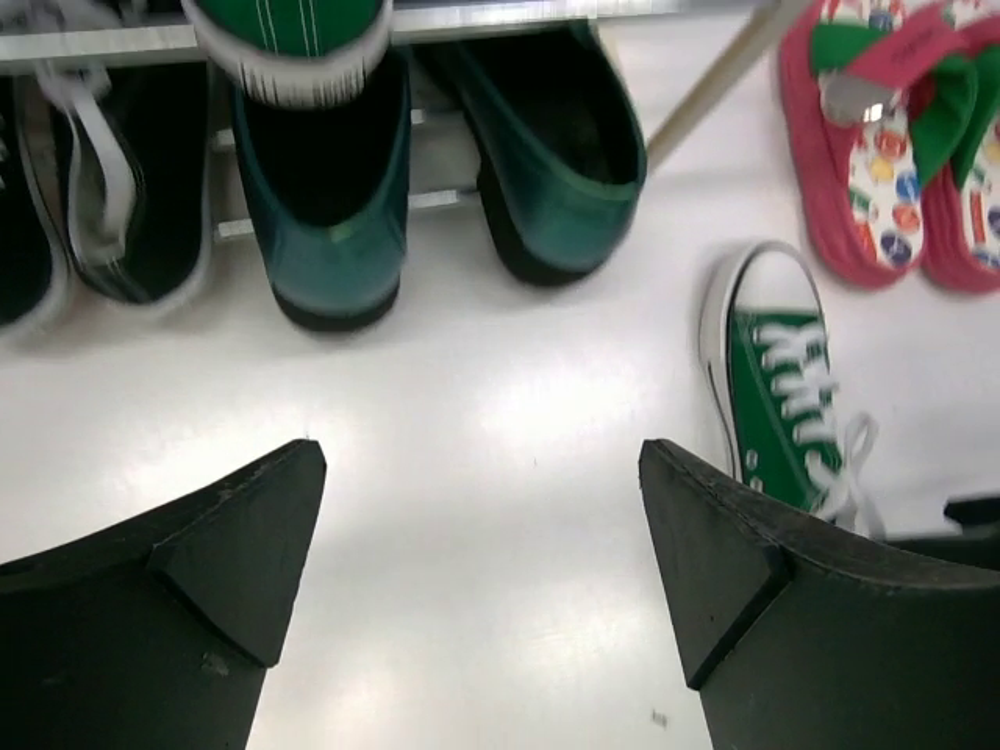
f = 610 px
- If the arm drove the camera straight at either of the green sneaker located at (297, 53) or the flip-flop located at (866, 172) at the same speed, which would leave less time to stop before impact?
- the green sneaker
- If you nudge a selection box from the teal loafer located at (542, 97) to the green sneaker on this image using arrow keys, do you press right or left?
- left
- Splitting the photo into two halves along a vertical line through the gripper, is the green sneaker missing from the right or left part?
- right
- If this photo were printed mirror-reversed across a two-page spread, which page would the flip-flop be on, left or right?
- left
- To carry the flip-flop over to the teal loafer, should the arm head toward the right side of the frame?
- no
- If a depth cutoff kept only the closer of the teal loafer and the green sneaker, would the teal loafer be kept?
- no
